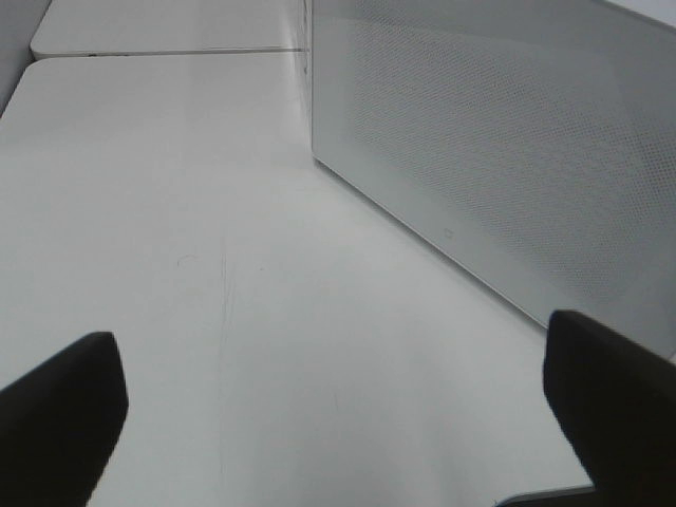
<question>What's the distance to pixel (635, 356) from the camera position (m)? Leave out the unit.</question>
<answer>0.095</answer>
<question>Which has the larger distance to the camera, pixel (85, 486) or the point at (507, 158)?</question>
<answer>point at (507, 158)</answer>
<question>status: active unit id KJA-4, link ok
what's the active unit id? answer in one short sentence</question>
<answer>the active unit id is KJA-4.</answer>
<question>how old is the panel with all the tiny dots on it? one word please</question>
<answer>unknown</answer>
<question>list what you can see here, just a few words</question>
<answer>white surface, grey dotted panel, black gripper fingers</answer>
<question>Need to know how much deeper pixel (213, 29) is than pixel (163, 379). (Unit: m) Leave out the unit.</question>
<answer>0.348</answer>
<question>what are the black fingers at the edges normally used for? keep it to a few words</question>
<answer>gripping and holding things</answer>
